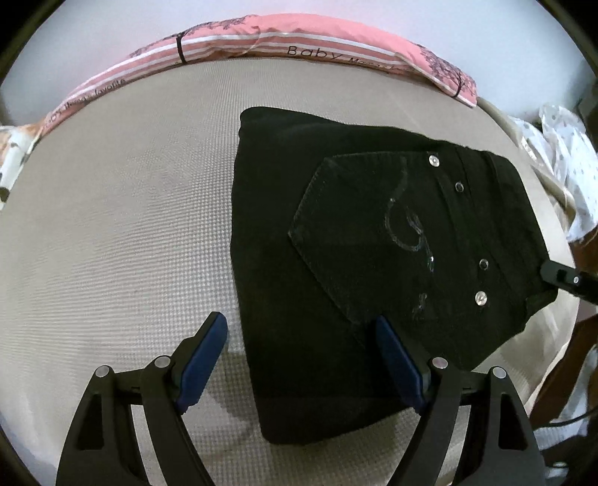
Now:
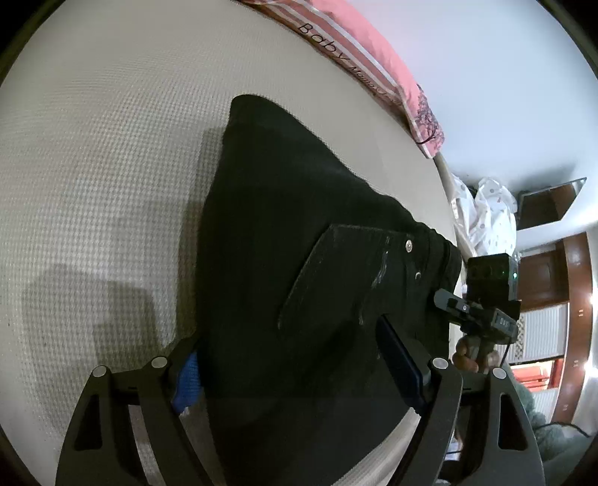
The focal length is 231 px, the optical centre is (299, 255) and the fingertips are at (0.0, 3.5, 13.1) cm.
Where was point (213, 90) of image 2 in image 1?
[236, 119]
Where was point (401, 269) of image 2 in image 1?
[433, 184]
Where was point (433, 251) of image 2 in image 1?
[469, 162]
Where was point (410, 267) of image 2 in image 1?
[444, 180]
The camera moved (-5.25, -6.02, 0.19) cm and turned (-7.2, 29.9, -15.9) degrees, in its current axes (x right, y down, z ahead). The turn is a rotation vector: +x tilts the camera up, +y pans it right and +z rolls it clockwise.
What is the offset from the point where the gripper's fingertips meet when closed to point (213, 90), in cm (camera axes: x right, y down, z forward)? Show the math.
Same point in image 1: (236, 119)
Lens distortion: noticeable, but triangulation still works here
With the camera's turn undone = (236, 119) rotated by (7.2, -29.9, 15.9) degrees = (123, -16)
Parallax in y = -16 − 90 = -106 px
Pixels from centre = -16 − 255 = -271 px
Depth = (focal length × move down − pixels from centre × move ahead) / parallax = (231 × (-6.02) − (-271) × 0.19) / (-106) = (-1390.62 − (-51.49)) / (-106) = -1339.13 / (-106) = 12.6 cm
Right of the camera ≈ -6.1 cm
Down from the camera ≈ -11.8 cm
From the fingertips = (right, down, depth) − fingertips = (-6.1, -11.8, 12.6) − (0.0, 3.5, 13.1) = (-6.1, -15.3, -0.5) cm
If I closed now, would that point be between the fingertips? no
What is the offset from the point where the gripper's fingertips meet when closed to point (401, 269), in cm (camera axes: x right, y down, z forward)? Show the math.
Same point in image 1: (433, 184)
Lens distortion: too large to triangulate
Estimated depth ≈ 16.5 cm
Right of the camera ≈ 7.9 cm
Down from the camera ≈ 1.1 cm
From the fingertips = (right, down, depth) − fingertips = (7.9, 1.1, 16.5) − (0.0, 3.5, 13.1) = (7.9, -2.4, 3.4) cm
If I closed now, would that point be between the fingertips? no
